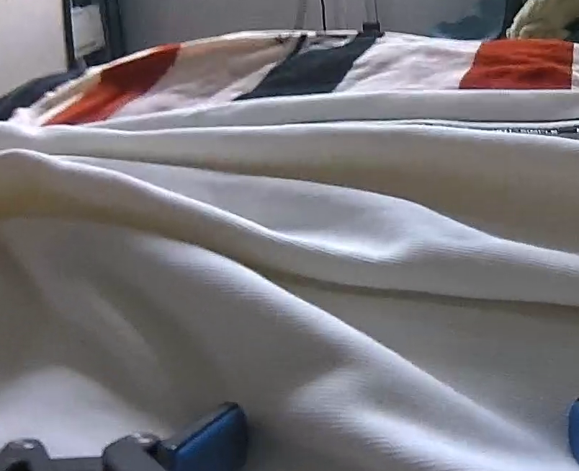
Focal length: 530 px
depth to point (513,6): 125.6 cm.
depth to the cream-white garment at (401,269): 19.0 cm.
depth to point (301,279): 20.7 cm.
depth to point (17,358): 20.6 cm.
